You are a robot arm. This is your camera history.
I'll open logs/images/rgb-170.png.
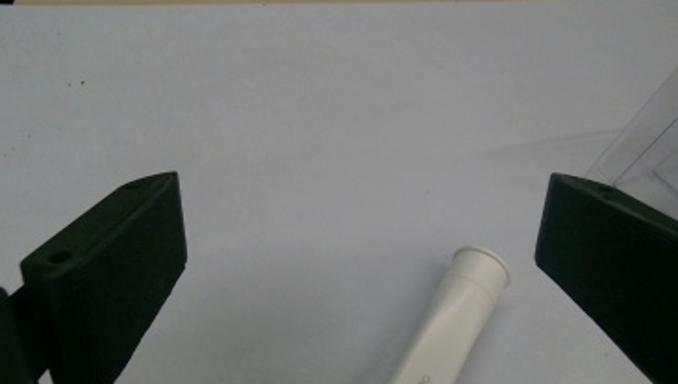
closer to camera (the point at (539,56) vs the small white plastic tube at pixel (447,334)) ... small white plastic tube at pixel (447,334)
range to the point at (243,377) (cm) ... 15.7
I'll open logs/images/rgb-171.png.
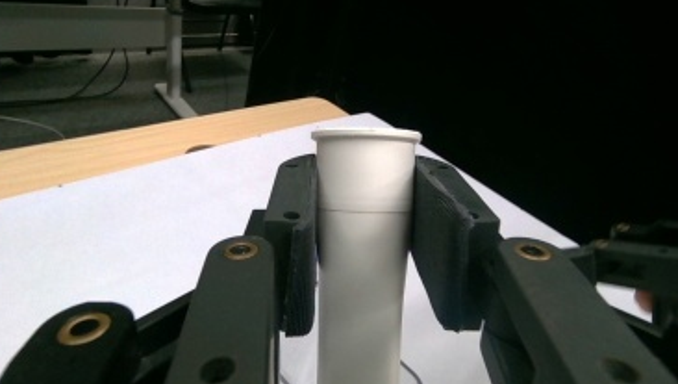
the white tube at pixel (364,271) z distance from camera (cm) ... 9.9
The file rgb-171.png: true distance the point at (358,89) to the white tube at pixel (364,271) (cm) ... 101.2
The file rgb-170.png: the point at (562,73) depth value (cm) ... 34.5
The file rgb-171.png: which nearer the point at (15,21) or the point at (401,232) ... point at (401,232)
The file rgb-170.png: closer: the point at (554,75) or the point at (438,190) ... point at (438,190)
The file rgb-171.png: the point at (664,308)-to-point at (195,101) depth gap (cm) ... 157.5
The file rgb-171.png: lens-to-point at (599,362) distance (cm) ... 5.1
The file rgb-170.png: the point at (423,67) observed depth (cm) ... 32.1
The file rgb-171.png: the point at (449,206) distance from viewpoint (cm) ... 8.4
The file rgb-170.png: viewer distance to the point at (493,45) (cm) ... 36.1
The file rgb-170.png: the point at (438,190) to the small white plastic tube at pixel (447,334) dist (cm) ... 9.8
